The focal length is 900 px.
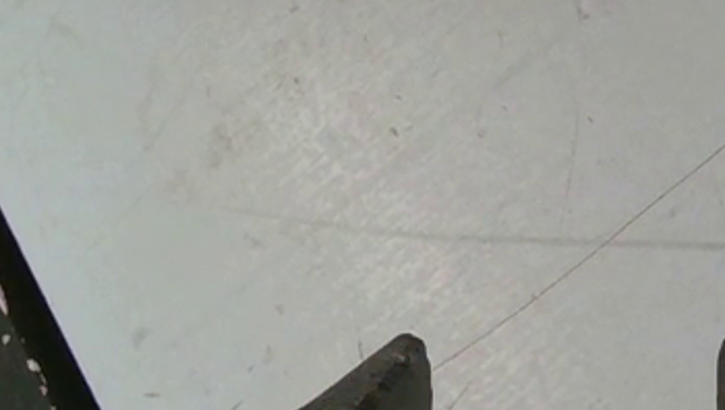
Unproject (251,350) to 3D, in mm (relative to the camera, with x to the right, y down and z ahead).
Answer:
(-38, 53, 340)

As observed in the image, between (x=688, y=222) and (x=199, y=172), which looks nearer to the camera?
(x=688, y=222)

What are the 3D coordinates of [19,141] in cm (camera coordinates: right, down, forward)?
(-13.5, -2.5, 40.6)

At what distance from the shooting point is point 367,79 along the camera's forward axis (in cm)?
31.8

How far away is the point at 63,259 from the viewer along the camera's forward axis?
391mm

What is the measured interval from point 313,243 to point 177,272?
0.204 feet

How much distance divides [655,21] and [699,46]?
0.016 m

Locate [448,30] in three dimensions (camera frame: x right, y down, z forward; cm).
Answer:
(2.9, -5.8, 30.2)

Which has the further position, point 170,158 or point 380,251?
point 170,158

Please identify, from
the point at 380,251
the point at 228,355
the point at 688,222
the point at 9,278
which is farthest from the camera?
the point at 9,278

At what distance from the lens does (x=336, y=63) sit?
0.325 metres

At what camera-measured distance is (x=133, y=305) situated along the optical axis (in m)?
0.371

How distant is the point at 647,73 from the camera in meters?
0.264

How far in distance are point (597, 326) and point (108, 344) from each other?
7.90 inches

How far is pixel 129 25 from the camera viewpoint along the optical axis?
14.82 inches

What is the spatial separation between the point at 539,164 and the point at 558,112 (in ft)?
0.057

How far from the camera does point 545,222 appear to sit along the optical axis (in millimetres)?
280

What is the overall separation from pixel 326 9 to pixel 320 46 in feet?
0.043

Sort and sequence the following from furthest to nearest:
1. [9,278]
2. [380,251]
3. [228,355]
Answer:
[9,278] > [228,355] > [380,251]

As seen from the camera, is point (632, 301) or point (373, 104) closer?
point (632, 301)

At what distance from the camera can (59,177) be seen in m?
0.394

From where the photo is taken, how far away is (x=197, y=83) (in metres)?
0.358

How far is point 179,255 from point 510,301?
0.447 ft
